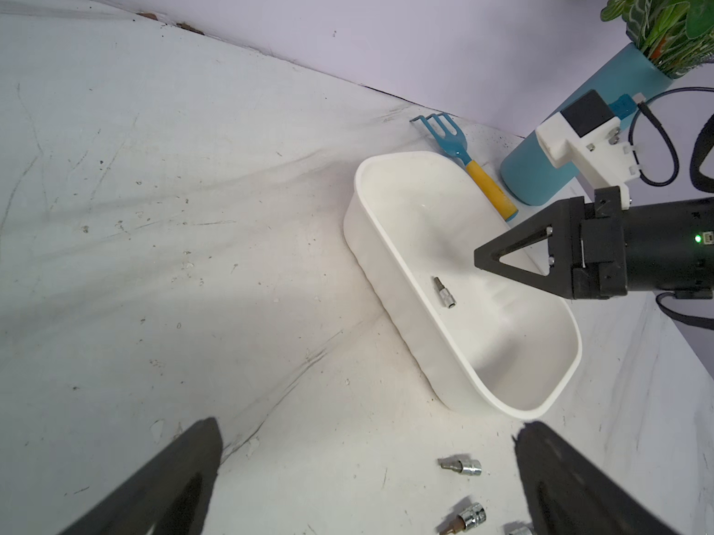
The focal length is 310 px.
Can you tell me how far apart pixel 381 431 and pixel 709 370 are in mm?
693

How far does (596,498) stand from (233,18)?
505mm

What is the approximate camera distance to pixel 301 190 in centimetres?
32.6

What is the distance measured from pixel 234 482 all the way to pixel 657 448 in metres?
0.461

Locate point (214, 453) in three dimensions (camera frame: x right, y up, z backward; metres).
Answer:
(-0.042, -0.052, -0.097)

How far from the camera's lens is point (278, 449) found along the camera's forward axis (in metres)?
0.208

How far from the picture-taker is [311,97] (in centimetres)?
41.5

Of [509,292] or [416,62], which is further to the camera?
[416,62]

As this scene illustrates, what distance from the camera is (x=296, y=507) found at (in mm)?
197

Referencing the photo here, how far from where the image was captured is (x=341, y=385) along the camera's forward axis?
244mm

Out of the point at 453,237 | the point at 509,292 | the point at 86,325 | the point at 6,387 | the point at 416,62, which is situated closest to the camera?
the point at 6,387

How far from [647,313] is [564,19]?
0.466 m

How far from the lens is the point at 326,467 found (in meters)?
0.213

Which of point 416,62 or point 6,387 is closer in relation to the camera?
point 6,387

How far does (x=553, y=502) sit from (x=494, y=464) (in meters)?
0.217

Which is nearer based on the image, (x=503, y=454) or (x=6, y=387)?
(x=6, y=387)

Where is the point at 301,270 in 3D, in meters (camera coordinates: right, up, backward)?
(-0.049, -0.002, -0.280)

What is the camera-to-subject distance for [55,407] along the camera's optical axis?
17.9 cm

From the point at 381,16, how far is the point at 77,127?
36.2 centimetres

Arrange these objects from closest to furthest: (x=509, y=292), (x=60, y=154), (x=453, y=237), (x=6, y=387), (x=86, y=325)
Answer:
(x=6, y=387)
(x=86, y=325)
(x=60, y=154)
(x=509, y=292)
(x=453, y=237)

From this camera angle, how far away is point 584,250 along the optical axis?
0.634ft

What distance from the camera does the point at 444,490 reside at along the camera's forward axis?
0.770 ft

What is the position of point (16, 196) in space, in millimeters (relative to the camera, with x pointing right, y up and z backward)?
(-232, 46, -224)
